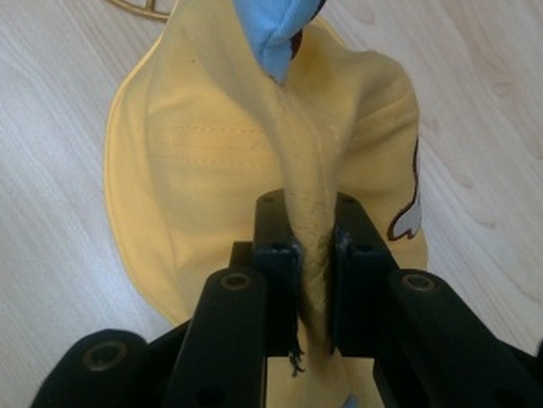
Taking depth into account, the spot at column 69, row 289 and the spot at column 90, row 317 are 22mm apart.
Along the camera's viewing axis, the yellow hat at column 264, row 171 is 126mm out.
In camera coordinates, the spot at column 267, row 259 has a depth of 80mm.
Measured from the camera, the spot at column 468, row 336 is 58mm away.
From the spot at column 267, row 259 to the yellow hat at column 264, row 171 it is 51mm.
